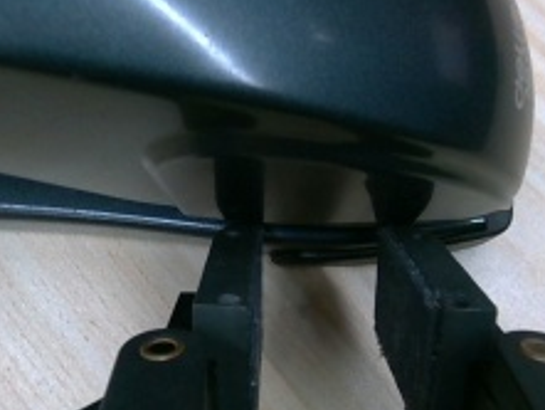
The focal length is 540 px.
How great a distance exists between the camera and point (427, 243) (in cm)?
8.9

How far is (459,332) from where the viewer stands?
0.233 feet

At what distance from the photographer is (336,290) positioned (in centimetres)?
12.1

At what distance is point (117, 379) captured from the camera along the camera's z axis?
6.2 cm

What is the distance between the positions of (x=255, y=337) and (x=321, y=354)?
0.150ft

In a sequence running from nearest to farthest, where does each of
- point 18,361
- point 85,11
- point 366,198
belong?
point 85,11 → point 366,198 → point 18,361

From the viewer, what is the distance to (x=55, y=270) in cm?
11.9

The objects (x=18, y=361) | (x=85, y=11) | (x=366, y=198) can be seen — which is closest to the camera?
(x=85, y=11)

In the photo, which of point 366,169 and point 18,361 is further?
point 18,361

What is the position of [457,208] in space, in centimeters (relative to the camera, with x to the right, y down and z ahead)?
(3.2, 0.1, 9.1)

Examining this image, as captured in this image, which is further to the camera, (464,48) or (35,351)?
(35,351)

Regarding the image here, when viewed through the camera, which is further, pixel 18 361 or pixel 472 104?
pixel 18 361

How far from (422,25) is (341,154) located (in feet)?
0.07

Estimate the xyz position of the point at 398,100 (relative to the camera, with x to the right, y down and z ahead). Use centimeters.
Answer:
(1.6, -1.3, 6.7)

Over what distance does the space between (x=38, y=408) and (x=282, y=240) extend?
0.06 m

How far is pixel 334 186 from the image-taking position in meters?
0.08

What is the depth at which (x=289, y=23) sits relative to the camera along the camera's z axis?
0.06m

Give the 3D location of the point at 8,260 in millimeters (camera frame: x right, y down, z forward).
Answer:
(-59, 12, 118)

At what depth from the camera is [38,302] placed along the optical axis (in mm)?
117

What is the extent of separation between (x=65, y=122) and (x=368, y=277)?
7.3 cm

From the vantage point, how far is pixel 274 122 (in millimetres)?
70

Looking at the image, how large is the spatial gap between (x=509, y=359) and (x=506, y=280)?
0.06 metres
